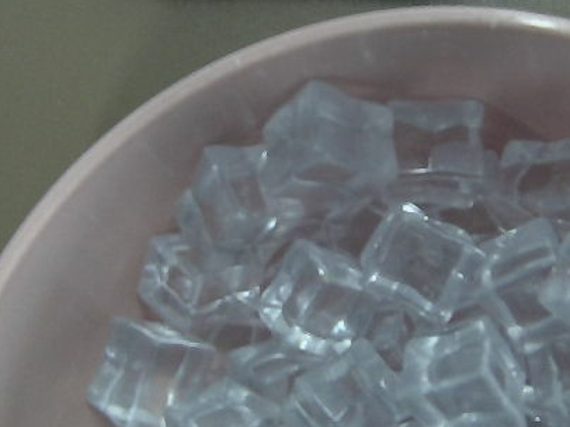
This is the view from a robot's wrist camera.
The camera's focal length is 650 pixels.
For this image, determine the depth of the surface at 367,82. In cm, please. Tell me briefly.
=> Around 14.2 cm.
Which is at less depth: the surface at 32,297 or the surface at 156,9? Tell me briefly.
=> The nearer one is the surface at 32,297.
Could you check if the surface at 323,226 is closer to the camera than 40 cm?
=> Yes.
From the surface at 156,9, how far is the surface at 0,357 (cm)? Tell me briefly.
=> Somewhere around 14.0 cm.
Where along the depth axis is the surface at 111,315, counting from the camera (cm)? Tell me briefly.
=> 16.9 cm from the camera.
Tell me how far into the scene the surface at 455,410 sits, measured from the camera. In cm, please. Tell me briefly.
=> 16.0 cm or so.
